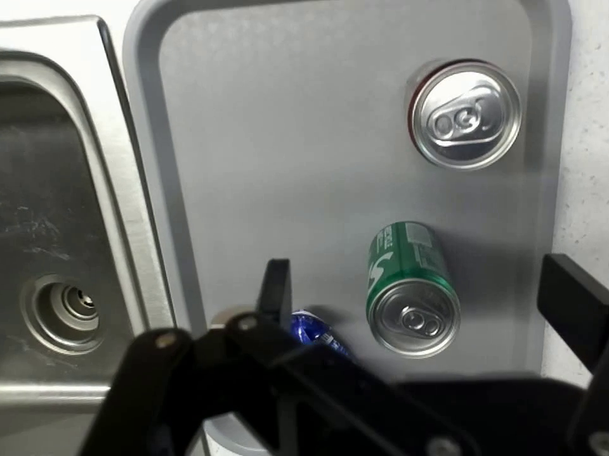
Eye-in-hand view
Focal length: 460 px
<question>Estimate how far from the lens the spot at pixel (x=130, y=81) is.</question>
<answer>0.34 m, roughly.</answer>
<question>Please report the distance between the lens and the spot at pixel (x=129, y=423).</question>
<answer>Somewhere near 0.08 m.</answer>
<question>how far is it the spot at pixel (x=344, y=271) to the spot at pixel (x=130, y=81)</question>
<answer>The distance is about 0.22 m.</answer>
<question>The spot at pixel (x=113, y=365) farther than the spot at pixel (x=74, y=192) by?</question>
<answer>Looks like 0.08 m.</answer>
